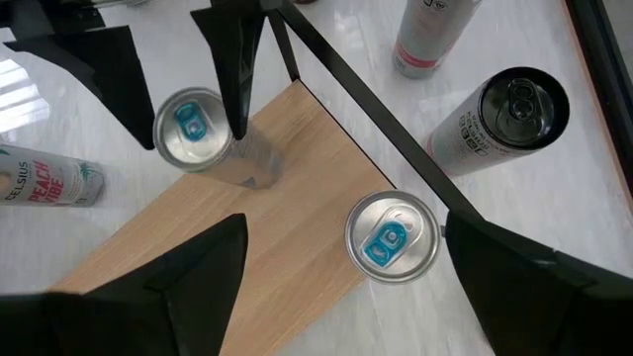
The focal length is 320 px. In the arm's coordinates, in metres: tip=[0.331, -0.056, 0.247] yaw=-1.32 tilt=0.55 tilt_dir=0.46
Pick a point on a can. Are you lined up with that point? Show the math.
Can: at (392, 226)
Going straight down, the gripper lands at: (349, 235)
Error right in the picture ~ 0.023 m
Error up in the picture ~ 0.004 m
Picture right, in the arm's axes = (cos(yaw), sin(yaw)) = (cos(-1.32), sin(-1.32)) = (0.248, -0.969)
Picture up, in the arm's axes = (-sin(yaw), cos(yaw)) = (0.969, 0.248)
Move = error right * picture right + error up * picture up = 0.023 * (0.248, -0.969) + 0.004 * (0.969, 0.248) = (0.010, -0.021) m
New position = tip + move = (0.331, -0.056) + (0.010, -0.021) = (0.341, -0.077) m
Distance to move = sqrt(0.010**2 + (-0.021)**2) = 0.023 m
Lined up (within 0.02 m)? 0.023 >= 0.02, so no
